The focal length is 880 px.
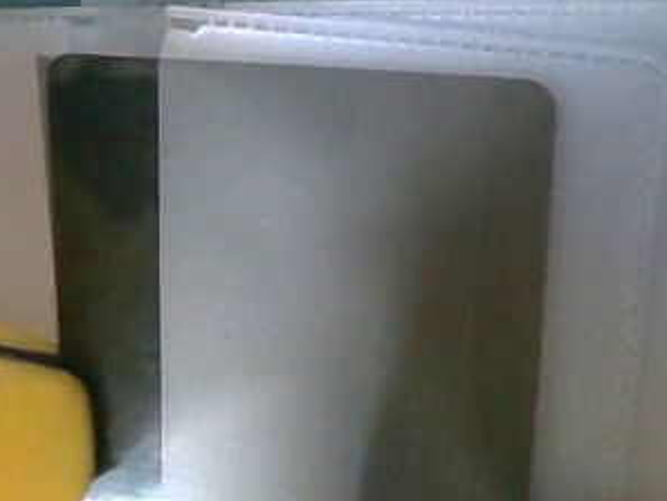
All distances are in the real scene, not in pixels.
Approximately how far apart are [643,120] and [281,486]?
57 millimetres

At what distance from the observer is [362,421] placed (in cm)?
9.4

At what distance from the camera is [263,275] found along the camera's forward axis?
9.4 cm

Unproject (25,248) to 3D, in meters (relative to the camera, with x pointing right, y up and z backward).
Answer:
(-0.037, 0.000, -0.111)

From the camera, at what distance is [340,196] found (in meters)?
0.09

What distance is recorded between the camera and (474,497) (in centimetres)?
9.1

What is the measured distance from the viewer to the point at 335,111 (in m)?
0.09

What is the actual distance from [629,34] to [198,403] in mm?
61

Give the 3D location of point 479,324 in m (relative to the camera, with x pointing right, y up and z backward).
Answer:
(0.014, -0.007, -0.086)

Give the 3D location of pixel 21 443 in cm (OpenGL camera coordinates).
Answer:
(-3.3, -2.0, -9.7)

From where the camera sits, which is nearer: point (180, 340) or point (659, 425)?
point (659, 425)

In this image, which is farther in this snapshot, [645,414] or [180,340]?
[180,340]

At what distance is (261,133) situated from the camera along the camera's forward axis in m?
0.09

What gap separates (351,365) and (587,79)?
0.04 metres

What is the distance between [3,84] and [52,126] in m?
0.01

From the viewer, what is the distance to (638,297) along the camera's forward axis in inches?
3.08

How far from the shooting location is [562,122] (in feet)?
0.26

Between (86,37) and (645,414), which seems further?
(86,37)

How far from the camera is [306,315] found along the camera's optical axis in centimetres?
9.4
